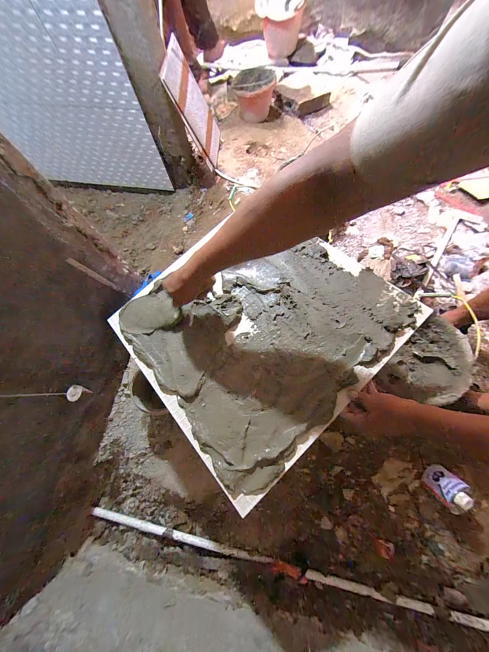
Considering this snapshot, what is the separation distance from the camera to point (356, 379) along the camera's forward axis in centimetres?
45.3

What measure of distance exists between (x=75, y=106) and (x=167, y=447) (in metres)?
1.613

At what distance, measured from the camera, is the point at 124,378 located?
914mm

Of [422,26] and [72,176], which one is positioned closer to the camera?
[72,176]

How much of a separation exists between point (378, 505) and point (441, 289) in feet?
2.964

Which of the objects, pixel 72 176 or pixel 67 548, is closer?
pixel 67 548

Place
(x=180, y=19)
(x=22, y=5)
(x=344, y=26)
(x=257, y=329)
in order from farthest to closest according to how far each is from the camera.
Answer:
(x=344, y=26)
(x=180, y=19)
(x=22, y=5)
(x=257, y=329)

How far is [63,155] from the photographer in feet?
3.867

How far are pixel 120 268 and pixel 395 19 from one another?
2572 mm

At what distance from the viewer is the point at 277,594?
80.8cm

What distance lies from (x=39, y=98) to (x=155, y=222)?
64.9 cm

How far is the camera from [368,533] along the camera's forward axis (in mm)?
739

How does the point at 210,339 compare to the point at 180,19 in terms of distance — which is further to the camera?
the point at 180,19

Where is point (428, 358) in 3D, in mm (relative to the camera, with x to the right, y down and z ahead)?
(582, 104, 655)

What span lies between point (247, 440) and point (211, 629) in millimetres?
788

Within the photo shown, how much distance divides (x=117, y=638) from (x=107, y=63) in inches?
77.65

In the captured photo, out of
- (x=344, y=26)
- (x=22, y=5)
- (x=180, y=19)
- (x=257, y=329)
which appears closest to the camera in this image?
(x=257, y=329)

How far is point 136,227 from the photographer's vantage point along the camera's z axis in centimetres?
132.7

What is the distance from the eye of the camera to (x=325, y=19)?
154.2 cm

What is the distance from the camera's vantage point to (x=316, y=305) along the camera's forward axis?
521mm

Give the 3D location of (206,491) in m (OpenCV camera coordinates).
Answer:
(-0.154, 0.671, 0.837)

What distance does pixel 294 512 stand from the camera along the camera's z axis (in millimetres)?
812

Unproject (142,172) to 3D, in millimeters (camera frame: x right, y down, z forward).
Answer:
(-607, -916, 1232)
